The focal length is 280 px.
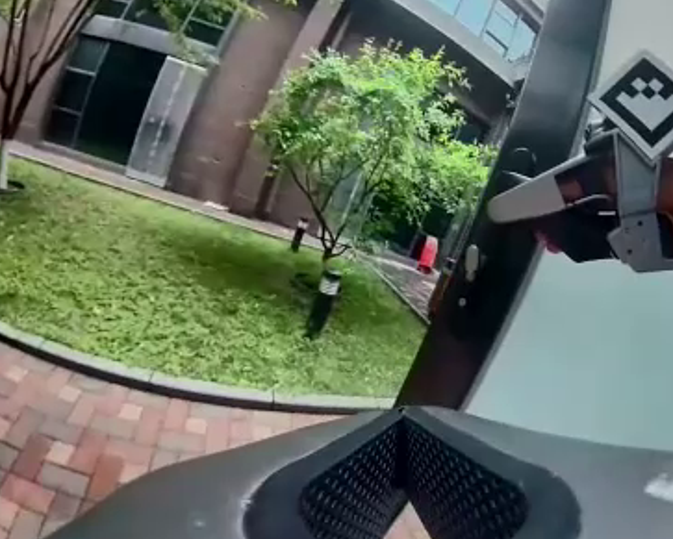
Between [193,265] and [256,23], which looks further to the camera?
[256,23]

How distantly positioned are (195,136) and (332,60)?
420.7 centimetres

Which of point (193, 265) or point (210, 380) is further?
point (193, 265)

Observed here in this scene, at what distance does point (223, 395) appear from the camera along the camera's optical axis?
4.177ft

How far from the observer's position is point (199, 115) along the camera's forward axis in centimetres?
521.7

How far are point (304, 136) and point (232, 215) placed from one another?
11.561 feet

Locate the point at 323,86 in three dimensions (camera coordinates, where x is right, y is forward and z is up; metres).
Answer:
(-0.180, 2.421, 1.771)

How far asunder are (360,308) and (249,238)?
2.229 metres

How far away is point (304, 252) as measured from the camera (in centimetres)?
451.2

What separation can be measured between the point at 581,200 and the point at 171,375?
161.5 cm

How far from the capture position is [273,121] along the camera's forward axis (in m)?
2.562

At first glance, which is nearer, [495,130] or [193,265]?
[193,265]

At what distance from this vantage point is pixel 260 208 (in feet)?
19.381

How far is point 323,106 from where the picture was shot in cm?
248.3

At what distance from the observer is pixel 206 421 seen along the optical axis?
1.144 m

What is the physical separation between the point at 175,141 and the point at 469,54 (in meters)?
6.851

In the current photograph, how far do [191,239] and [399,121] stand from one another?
104.75 inches

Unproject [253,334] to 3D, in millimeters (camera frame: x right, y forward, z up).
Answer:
(-576, 1900, -442)

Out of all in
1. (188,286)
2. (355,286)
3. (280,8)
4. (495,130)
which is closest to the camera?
(188,286)

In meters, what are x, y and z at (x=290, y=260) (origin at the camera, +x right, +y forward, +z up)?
(-0.643, 3.886, 0.125)

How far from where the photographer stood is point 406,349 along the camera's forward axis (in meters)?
2.388

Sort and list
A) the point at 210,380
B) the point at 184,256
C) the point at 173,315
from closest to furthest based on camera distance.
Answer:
the point at 210,380 → the point at 173,315 → the point at 184,256

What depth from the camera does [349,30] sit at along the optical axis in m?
4.945
